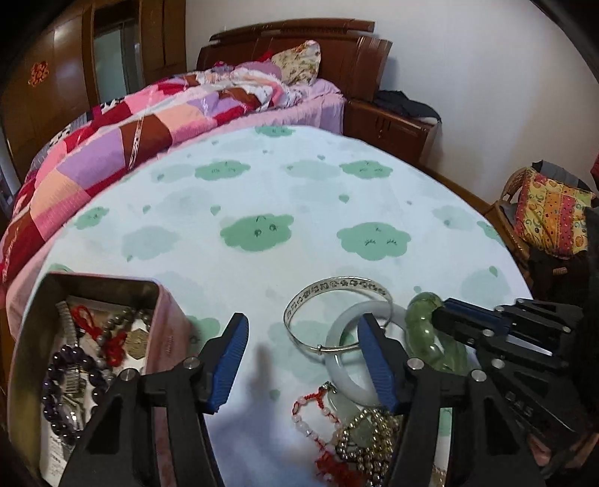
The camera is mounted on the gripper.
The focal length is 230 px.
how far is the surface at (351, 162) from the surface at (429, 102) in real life 143.4 centimeters
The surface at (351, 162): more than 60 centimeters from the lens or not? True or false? False
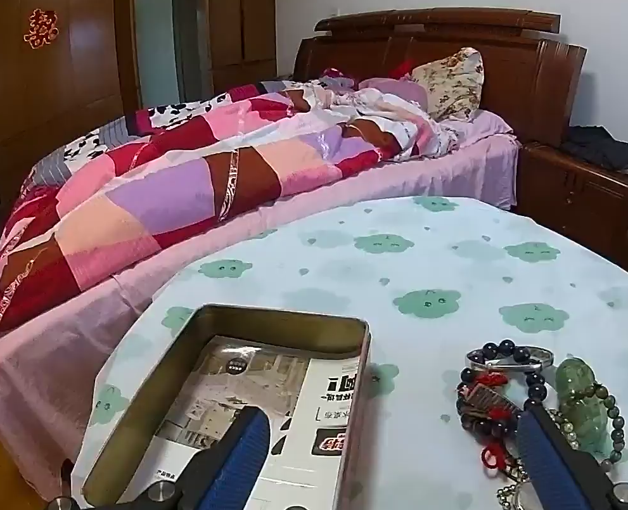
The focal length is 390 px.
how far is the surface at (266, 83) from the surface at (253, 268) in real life 211.7 centimeters
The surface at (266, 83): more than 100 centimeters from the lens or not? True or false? True
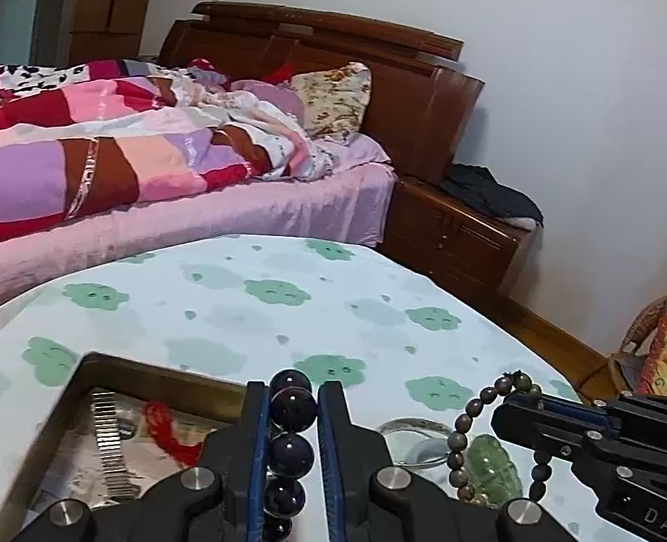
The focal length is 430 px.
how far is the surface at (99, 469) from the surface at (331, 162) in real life 132.6 centimeters
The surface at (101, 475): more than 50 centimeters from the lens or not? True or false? False
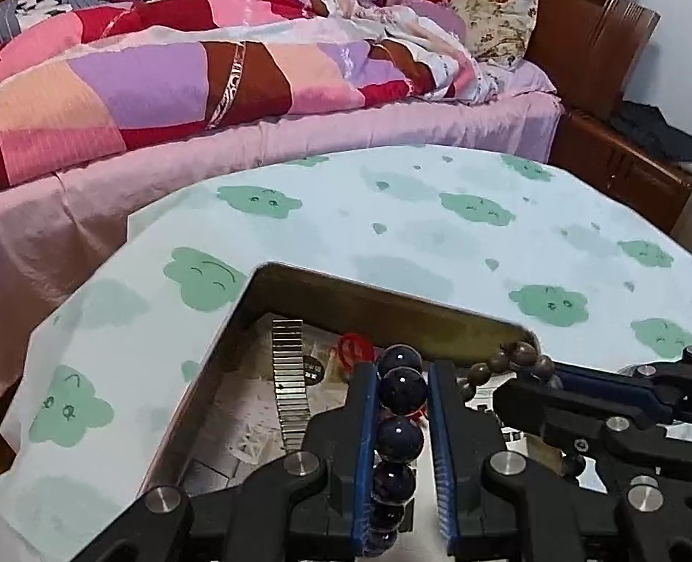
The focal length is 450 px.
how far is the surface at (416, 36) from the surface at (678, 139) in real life 98.9 centimeters
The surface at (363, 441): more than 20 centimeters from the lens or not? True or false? False
